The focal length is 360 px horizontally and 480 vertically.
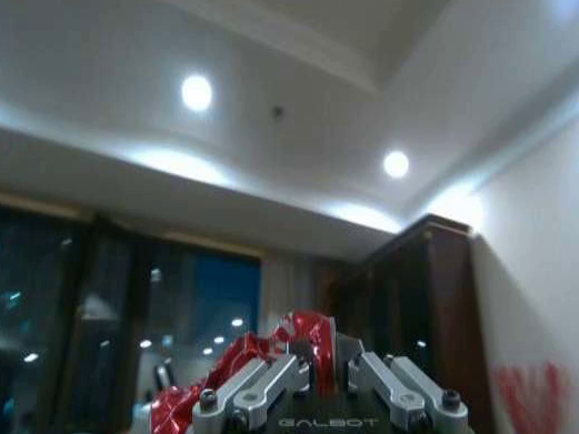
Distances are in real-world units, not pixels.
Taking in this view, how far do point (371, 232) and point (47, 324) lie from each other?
2838 mm

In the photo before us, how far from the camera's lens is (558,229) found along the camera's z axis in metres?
2.178

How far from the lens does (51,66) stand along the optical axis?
7.421 ft

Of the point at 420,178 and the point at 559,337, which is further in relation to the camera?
the point at 420,178

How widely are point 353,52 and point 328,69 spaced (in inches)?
9.11

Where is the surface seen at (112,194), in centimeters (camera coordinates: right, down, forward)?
(-142.9, -13.3, 295.5)

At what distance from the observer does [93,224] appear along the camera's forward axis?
3.265 m

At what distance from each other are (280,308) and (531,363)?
2.216 meters

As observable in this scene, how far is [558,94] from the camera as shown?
2295mm

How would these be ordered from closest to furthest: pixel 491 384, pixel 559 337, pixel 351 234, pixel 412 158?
pixel 559 337 → pixel 491 384 → pixel 412 158 → pixel 351 234

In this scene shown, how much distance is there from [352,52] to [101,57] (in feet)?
5.082

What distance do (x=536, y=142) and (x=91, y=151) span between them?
3.023 meters

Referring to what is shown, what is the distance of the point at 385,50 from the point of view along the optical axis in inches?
91.50

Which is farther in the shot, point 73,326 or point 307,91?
point 73,326

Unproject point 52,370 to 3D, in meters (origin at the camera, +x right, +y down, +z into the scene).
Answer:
(-1.869, 0.910, 2.846)

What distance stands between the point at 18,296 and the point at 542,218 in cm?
386.6

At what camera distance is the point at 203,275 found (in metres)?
3.581

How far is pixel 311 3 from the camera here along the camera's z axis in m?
2.103

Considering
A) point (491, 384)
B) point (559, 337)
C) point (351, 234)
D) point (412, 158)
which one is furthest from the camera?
point (351, 234)

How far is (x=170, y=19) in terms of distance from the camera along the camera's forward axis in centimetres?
202.9

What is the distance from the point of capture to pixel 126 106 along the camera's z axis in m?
2.513

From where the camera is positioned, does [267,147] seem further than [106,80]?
Yes

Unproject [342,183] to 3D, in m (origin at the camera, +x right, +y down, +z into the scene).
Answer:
(0.476, -0.220, 3.217)
